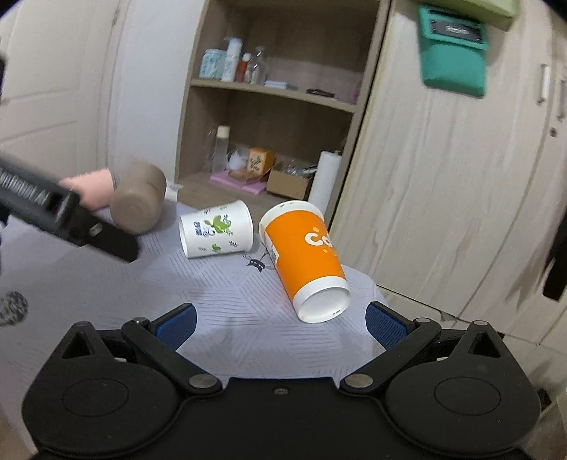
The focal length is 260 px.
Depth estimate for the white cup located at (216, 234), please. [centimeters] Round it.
28 centimeters.
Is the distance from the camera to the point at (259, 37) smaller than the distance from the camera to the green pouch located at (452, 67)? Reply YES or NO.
NO.
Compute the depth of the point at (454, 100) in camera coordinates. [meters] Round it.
0.36 meters.
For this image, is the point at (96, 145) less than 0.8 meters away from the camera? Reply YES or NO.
NO.
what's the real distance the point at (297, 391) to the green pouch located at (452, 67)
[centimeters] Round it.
52 centimeters.
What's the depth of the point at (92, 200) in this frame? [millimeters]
312 millimeters.
